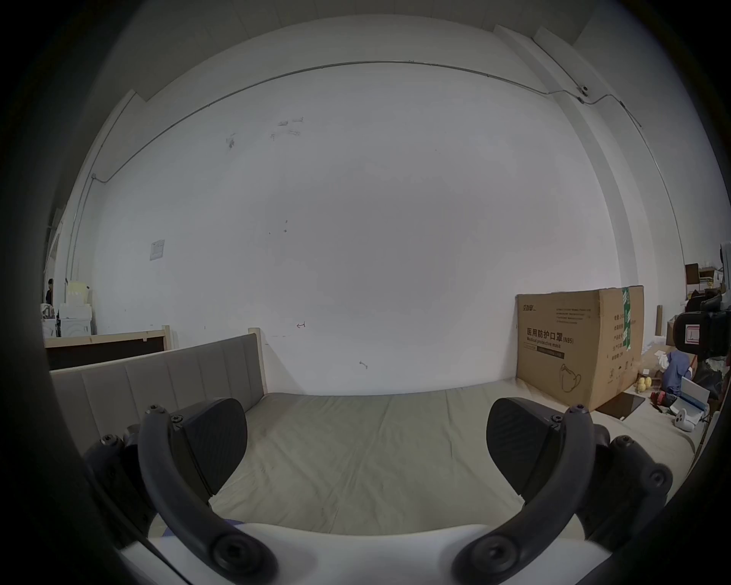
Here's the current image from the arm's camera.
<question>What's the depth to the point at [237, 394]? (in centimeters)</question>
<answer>81.6 cm.</answer>
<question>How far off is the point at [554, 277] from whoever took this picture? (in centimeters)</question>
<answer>107.0 cm.</answer>
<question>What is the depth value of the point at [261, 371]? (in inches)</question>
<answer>43.5 in.</answer>
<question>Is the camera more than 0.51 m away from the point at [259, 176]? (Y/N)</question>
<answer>Y.</answer>
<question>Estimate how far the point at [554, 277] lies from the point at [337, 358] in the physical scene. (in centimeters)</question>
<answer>147.3 cm.</answer>
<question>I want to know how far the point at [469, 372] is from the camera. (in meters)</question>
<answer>1.081 m.</answer>
